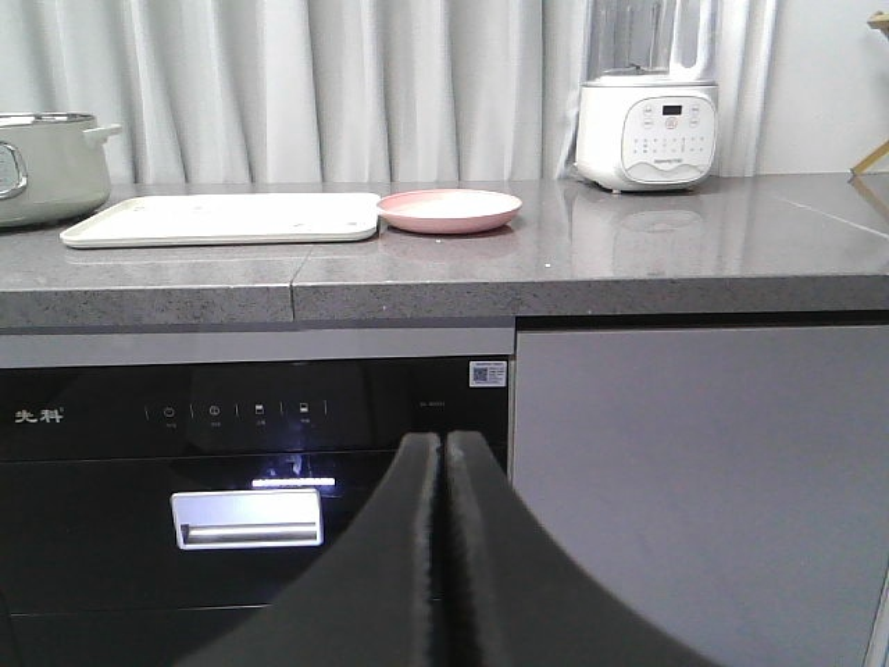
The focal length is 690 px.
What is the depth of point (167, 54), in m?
1.220
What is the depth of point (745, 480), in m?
0.801
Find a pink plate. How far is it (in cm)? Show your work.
Pixel: (427, 211)
Edge pixels: (379, 211), (517, 211)
Apparent size = 517 - 379 = 138 px
Actual size: about 18.3 cm
Distance = focal length * actual size / apparent size = 690 * 18.3 / 138 = 91.5 cm
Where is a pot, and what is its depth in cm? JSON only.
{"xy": [53, 167], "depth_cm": 90.0}
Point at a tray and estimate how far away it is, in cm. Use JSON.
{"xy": [134, 229], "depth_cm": 89.1}
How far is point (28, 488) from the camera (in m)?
0.770
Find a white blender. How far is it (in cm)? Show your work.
Pixel: (646, 132)
Edge pixels: (582, 95), (716, 95)
Apparent size = 716 - 582 = 134 px
Actual size: about 20.3 cm
Distance = focal length * actual size / apparent size = 690 * 20.3 / 134 = 104.5 cm
